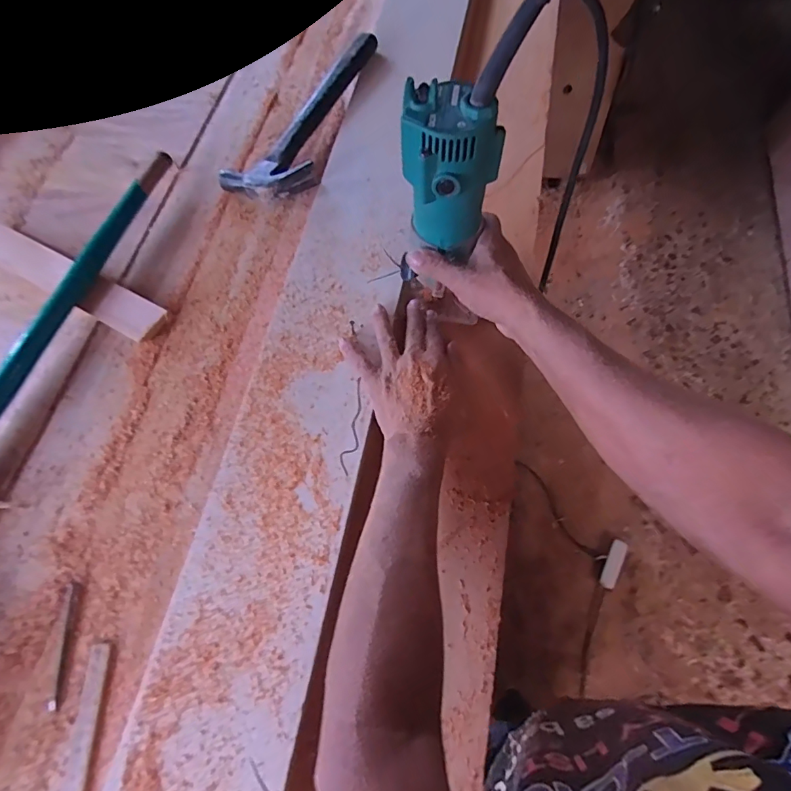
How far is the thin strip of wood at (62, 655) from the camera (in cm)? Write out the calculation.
Edges: (75, 581), (53, 712)
Actual span across the line of sight ≈ 12.0 cm
Span in the image = √((75 - 53)² + (712 - 581)²) = 133 px
Focal length ≈ 460 px
Depth = focal length · actual span / span in the image = 460 · 12.0 / 133 = 41.5 cm
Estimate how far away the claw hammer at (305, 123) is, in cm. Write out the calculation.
Edges: (223, 189), (377, 39)
Actual span across the line of sight ≈ 31.5 cm
Span in the image = √((377 - 223)² + (189 - 39)²) = 215 px
Depth = focal length · actual span / span in the image = 460 · 31.5 / 215 = 67.4 cm
